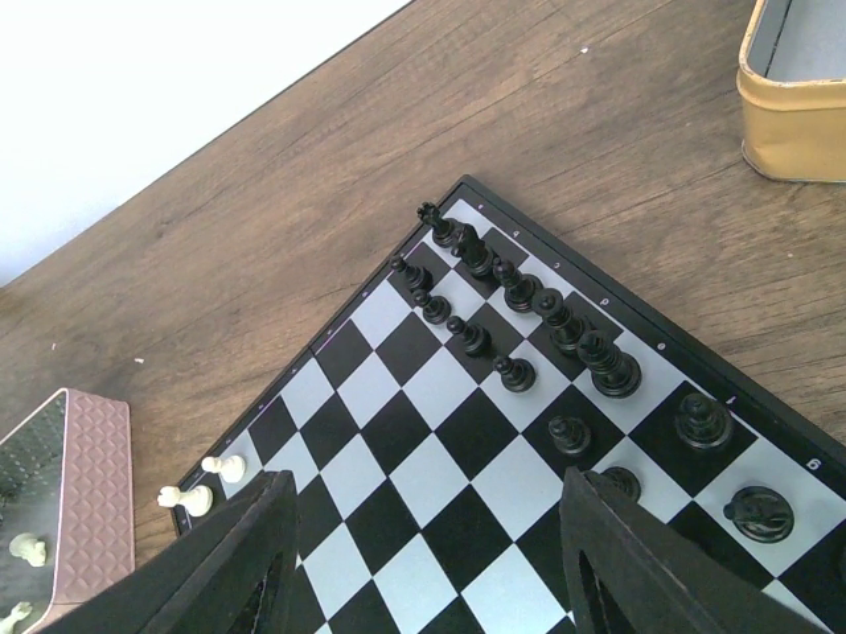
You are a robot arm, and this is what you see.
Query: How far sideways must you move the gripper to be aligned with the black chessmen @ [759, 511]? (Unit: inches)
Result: Right 4 in
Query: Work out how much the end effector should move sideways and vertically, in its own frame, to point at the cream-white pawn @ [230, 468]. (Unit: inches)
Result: Left 5 in and down 5 in
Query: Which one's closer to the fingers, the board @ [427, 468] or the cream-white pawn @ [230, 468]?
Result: The board
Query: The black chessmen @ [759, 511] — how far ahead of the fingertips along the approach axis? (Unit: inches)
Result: 2 in
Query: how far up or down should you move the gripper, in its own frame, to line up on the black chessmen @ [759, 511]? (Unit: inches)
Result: Down 2 in
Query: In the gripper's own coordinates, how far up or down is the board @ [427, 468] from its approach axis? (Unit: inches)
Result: Down 4 in
